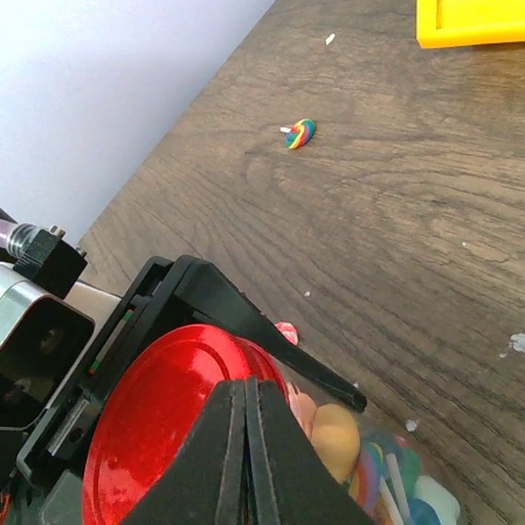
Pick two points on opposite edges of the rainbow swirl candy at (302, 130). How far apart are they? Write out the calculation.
True size ≈ 2.7 cm
Edges: (287, 145), (312, 121)
Apparent size = √((312 - 287)² + (145 - 121)²) = 35 px
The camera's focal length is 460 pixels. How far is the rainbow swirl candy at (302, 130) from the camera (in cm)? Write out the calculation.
Distance = focal length × true size / apparent size = 460 × 2.7 / 35 = 35.5 cm
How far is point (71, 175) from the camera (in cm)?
62.4
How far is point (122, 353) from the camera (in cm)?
18.3
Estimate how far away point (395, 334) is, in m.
0.223
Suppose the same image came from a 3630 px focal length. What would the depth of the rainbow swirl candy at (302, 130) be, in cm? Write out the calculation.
Distance = focal length × true size / apparent size = 3630 × 2.7 / 35 = 280.0 cm
